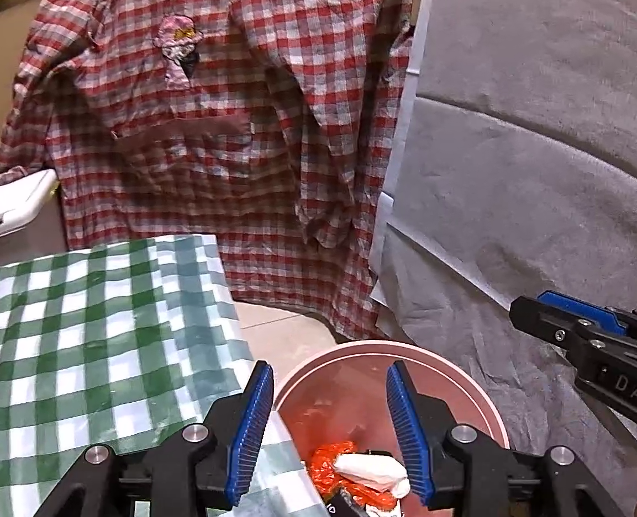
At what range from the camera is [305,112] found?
0.486 m

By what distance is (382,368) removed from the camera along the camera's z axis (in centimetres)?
38.6

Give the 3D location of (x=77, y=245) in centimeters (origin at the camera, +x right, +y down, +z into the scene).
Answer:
(-56.3, -4.1, 65.0)

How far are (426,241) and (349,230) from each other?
0.189 meters

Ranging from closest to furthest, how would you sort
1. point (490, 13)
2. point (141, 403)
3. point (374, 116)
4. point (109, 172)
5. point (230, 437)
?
point (230, 437)
point (141, 403)
point (490, 13)
point (374, 116)
point (109, 172)

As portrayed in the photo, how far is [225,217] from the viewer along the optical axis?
0.717 m

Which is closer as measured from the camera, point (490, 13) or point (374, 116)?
point (490, 13)

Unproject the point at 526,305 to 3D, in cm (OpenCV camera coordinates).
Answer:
(10.9, 2.3, 15.3)

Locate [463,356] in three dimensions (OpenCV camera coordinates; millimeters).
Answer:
(185, 124, 393)

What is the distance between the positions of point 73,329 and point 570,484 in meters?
0.405

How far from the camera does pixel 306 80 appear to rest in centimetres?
44.5

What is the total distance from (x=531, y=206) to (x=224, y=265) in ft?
2.110

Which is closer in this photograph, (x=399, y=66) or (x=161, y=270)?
(x=161, y=270)

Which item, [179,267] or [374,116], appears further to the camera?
[374,116]

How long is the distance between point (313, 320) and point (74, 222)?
61.7cm

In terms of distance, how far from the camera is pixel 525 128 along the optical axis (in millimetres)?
277

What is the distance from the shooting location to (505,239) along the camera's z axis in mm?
323

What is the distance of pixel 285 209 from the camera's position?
67.7 cm

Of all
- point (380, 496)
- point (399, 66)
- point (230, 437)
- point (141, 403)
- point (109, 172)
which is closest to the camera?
point (230, 437)

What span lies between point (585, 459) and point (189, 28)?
84.8 cm

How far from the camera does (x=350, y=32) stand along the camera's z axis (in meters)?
0.396

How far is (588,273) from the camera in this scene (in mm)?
236

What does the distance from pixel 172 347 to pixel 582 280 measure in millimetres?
390
